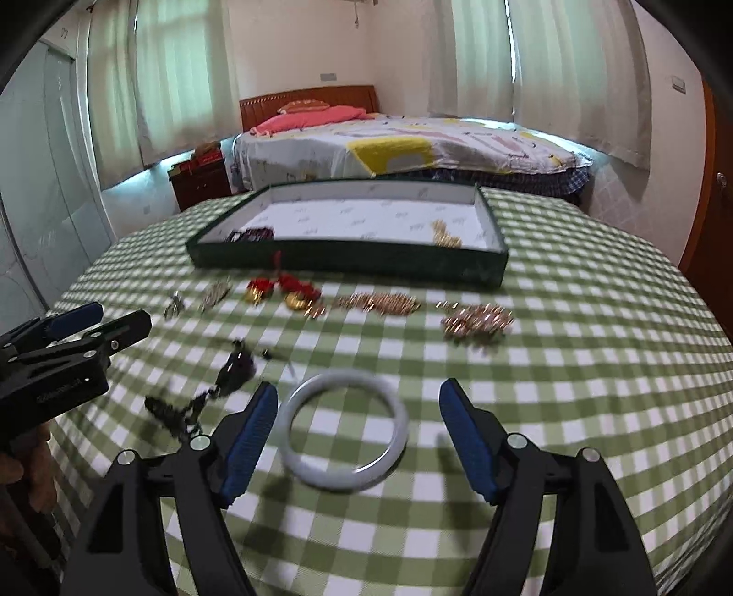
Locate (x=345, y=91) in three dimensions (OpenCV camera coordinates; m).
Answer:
(-0.107, -2.219, 2.130)

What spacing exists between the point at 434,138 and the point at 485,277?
579mm

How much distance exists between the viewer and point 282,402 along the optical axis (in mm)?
154

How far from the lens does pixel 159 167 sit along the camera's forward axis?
1723mm

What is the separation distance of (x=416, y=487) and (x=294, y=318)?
147mm

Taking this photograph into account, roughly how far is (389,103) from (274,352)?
2.953m

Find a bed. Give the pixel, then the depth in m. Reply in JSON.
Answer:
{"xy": [403, 147], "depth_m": 0.563}

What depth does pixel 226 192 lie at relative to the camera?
1908mm

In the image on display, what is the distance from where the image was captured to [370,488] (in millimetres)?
114

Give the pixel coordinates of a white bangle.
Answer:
[293,404]

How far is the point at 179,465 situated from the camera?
6.0 centimetres

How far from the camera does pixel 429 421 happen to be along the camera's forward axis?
0.138 m

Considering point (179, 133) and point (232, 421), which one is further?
point (179, 133)

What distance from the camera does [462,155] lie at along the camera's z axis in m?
0.642

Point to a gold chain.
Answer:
(376, 303)

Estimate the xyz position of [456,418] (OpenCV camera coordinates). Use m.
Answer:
(0.038, 0.039, 0.096)

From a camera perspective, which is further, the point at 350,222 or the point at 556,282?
the point at 350,222

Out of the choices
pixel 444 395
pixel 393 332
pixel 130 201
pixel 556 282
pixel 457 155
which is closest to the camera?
pixel 444 395

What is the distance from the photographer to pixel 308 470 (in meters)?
0.120

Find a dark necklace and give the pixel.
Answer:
(229, 372)

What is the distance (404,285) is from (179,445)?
20.5 centimetres
